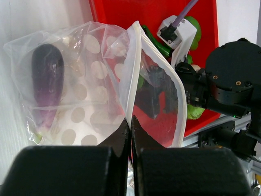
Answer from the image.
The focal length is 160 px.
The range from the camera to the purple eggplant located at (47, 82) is 27.1 centimeters.
